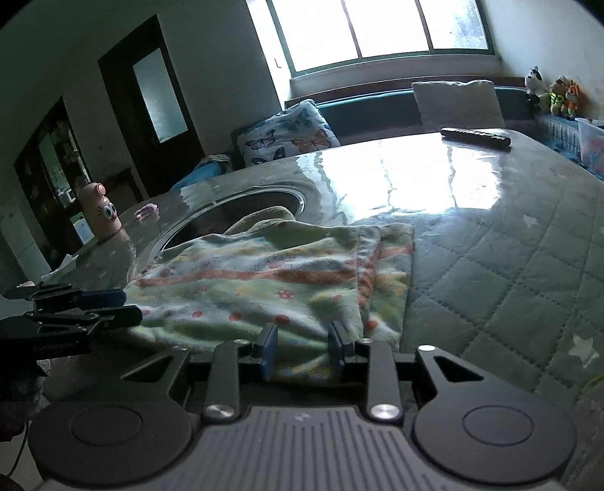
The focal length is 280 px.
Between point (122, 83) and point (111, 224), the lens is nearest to point (111, 224).
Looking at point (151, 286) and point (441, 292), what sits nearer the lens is point (441, 292).
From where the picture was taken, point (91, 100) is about 1.962 m away.
